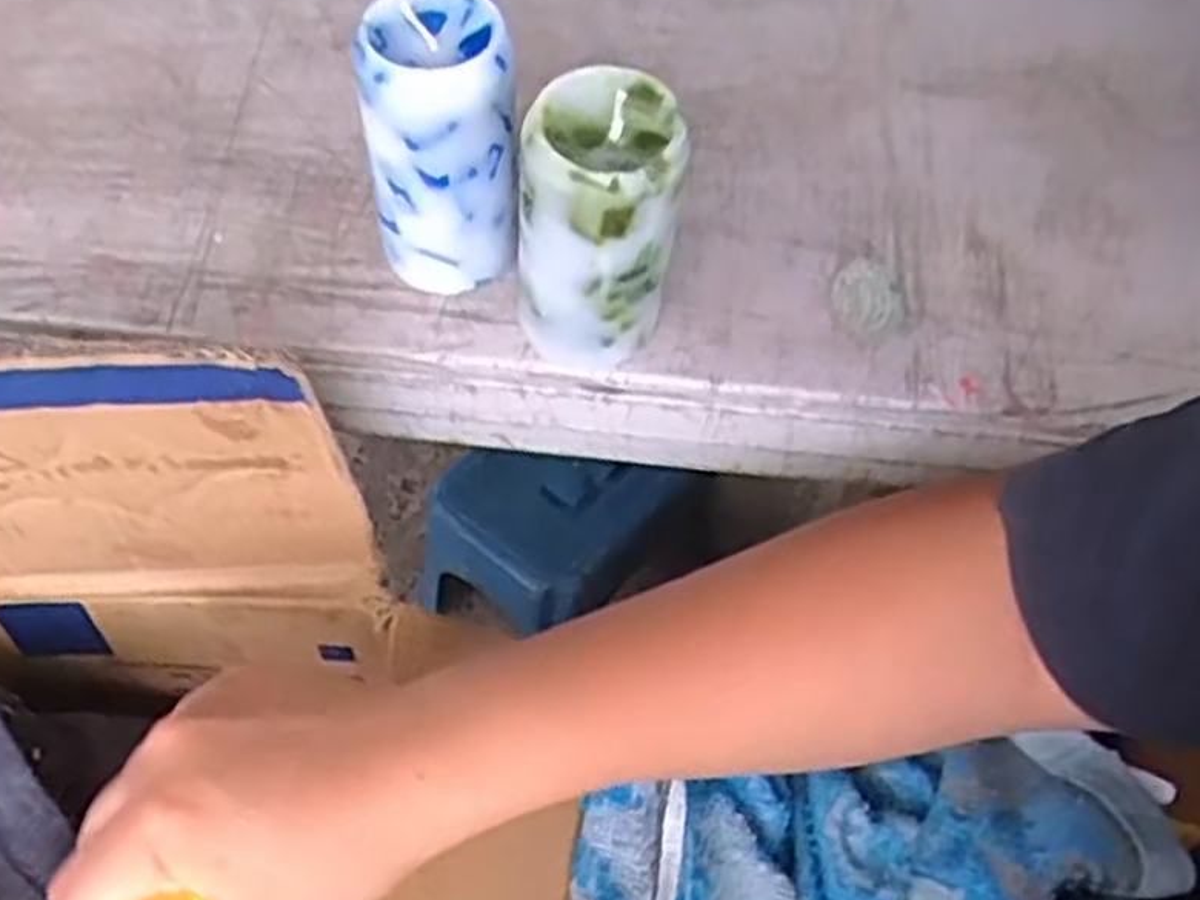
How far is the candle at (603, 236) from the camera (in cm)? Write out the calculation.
Edges: (603, 66), (603, 372)
Actual size ~ 9.9 cm
Size in the image = 372 - 66 = 306 px
Focal length ~ 1140 px
Distance = focal length * actual size / size in the image = 1140 * 9.9 / 306 = 36.9 cm
